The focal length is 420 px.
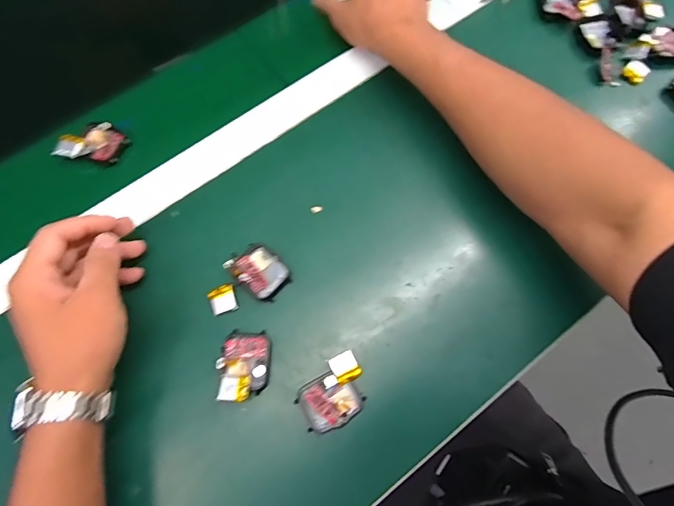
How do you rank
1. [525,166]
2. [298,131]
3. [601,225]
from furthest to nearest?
[298,131], [525,166], [601,225]

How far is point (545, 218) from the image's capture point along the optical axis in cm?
32.1

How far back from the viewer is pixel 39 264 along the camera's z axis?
0.271 metres

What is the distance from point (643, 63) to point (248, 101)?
396 millimetres

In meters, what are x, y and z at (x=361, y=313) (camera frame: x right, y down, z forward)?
(0.021, 0.051, 0.348)

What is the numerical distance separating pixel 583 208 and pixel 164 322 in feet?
1.101

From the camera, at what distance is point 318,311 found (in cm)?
34.8

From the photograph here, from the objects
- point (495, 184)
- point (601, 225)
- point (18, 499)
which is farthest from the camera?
point (495, 184)

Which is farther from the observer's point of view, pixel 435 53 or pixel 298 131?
pixel 298 131

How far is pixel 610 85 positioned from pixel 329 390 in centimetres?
40.0

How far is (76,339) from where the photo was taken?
26.7 centimetres

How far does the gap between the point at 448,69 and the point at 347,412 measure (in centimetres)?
28.9

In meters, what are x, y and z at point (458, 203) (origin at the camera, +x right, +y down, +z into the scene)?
(0.106, -0.043, 0.365)

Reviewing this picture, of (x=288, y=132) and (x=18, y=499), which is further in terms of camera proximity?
(x=288, y=132)

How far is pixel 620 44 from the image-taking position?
0.421 meters

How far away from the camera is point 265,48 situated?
16.78 inches

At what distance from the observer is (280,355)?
0.337 meters

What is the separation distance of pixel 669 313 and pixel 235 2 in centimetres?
83.8

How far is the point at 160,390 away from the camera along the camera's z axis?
0.328 m

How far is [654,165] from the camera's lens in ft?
0.902

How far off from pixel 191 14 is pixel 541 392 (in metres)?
0.882

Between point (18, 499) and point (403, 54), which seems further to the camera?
point (403, 54)

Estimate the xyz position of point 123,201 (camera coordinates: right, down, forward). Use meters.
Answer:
(-0.188, -0.046, 0.367)
